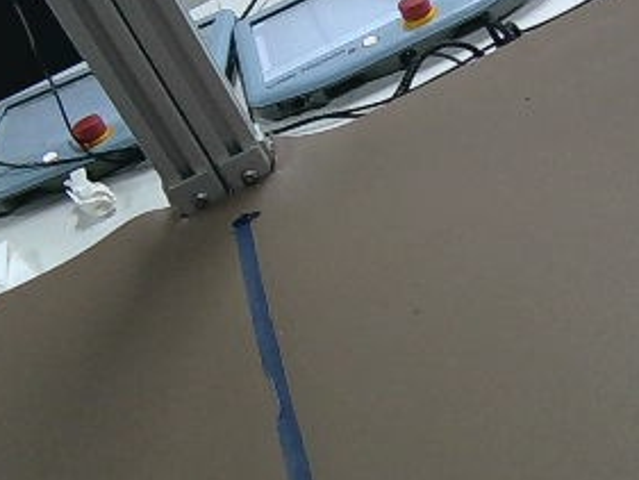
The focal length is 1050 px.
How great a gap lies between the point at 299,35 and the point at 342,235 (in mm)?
497

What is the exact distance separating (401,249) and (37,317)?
0.790 feet

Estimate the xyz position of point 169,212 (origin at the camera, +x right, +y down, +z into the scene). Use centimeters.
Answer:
(-9.3, -1.8, 68.6)

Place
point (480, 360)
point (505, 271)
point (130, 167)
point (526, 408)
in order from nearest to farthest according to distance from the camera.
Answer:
1. point (526, 408)
2. point (480, 360)
3. point (505, 271)
4. point (130, 167)

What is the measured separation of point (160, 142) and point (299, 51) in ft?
1.300

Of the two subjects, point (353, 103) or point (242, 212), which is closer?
point (242, 212)

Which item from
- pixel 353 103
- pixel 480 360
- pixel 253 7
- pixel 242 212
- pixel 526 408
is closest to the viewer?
pixel 526 408

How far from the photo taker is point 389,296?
52.5 cm

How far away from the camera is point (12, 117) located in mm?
1199

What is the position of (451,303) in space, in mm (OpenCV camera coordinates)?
(62, 30, 498)

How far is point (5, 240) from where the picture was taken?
103.1 cm

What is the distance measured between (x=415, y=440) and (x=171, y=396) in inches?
5.94

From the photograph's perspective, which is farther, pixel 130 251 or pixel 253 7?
pixel 253 7

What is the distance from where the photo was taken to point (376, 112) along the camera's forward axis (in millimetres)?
677

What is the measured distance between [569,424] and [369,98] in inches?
22.15

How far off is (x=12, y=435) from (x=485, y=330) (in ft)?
0.853

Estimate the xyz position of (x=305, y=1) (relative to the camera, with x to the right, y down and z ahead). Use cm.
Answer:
(-1.4, -25.0, 110.6)

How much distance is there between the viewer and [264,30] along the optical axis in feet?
3.572

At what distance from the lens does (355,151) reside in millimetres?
655

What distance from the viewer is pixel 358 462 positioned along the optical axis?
0.445 m

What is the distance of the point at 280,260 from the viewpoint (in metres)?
0.595

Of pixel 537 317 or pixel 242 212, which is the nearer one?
pixel 537 317

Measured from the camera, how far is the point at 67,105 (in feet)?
3.788
